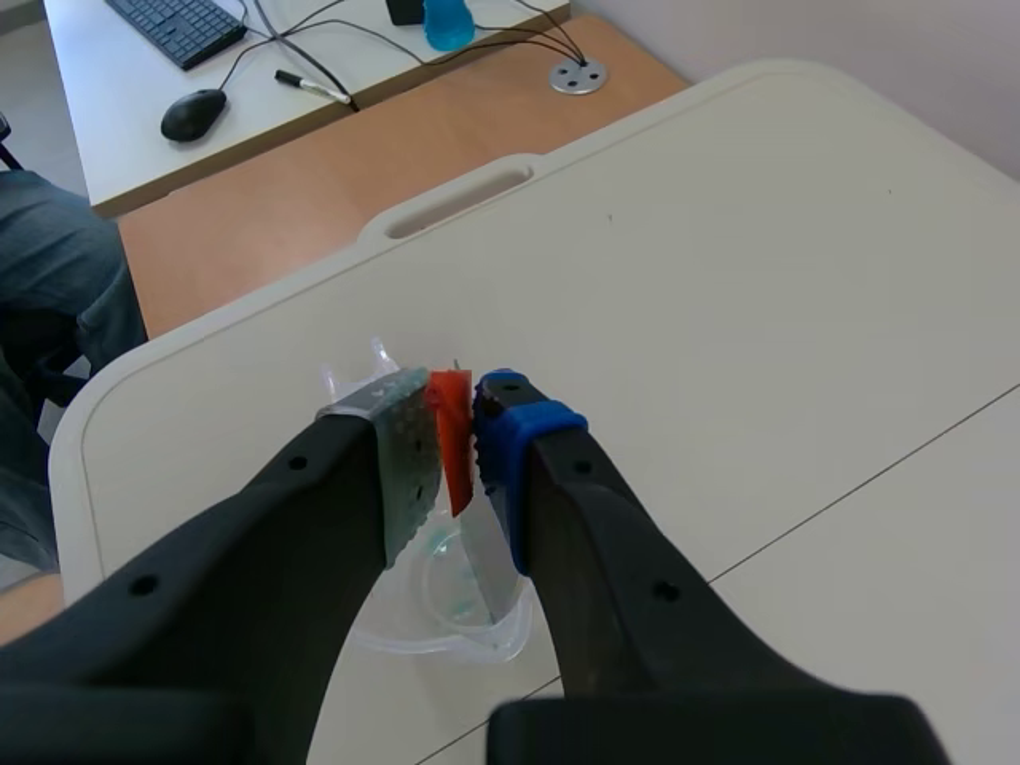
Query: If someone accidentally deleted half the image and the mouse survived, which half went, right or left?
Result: right
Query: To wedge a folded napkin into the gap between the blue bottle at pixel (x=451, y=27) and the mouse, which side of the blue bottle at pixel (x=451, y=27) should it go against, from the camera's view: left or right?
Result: left
